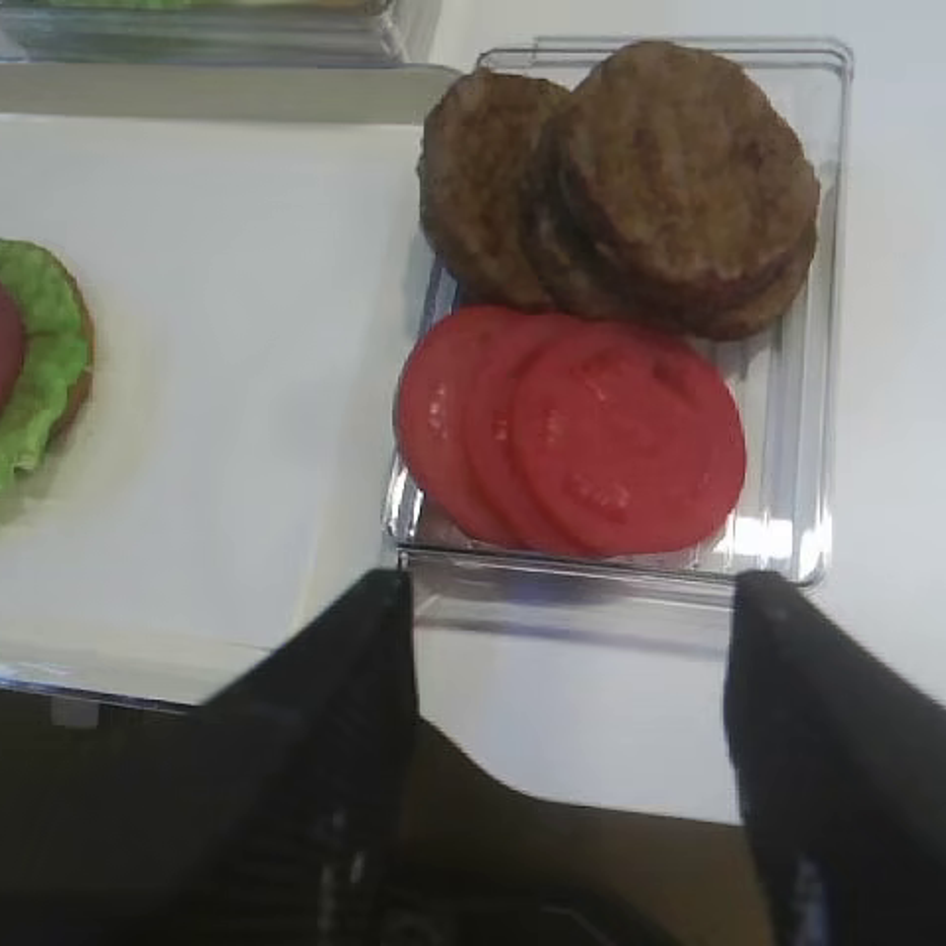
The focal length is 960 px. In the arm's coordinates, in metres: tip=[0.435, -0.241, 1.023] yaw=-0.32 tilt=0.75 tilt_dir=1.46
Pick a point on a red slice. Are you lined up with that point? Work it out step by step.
Red slice: pixel (629, 438)
Spot straight below the gripper: (683, 735)
Error right in the image ≈ -0.012 m
Error up in the image ≈ 0.091 m
Image right, in the arm's axes = (cos(yaw), sin(yaw)) = (cos(-0.32), sin(-0.32)) = (0.949, -0.315)
Image up, in the arm's axes = (-sin(yaw), cos(yaw)) = (0.315, 0.949)
Move = error right × image right + error up × image up = -0.012 × (0.949, -0.315) + 0.091 × (0.315, 0.949) = (0.017, 0.090) m
Target = tip + move = (0.435, -0.241) + (0.017, 0.090) = (0.452, -0.151) m
Length of the move = √(0.017² + 0.090²) = 0.092 m
Lined up (within 0.02 m)? 0.092 ≥ 0.02, so no
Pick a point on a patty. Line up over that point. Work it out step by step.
Patty: pixel (483, 127)
Spot straight below the gripper: (683, 735)
Error right in the image ≈ -0.057 m
Error up in the image ≈ 0.194 m
Image right, in the arm's axes = (cos(yaw), sin(yaw)) = (cos(-0.32), sin(-0.32)) = (0.949, -0.315)
Image up, in the arm's axes = (-sin(yaw), cos(yaw)) = (0.315, 0.949)
Move = error right × image right + error up × image up = -0.057 × (0.949, -0.315) + 0.194 × (0.315, 0.949) = (0.007, 0.202) m
Target = tip + move = (0.435, -0.241) + (0.007, 0.202) = (0.442, -0.039) m
Length of the move = √(0.007² + 0.202²) = 0.202 m
Already lined up (within 0.02 m)? 0.202 ≥ 0.02, so no
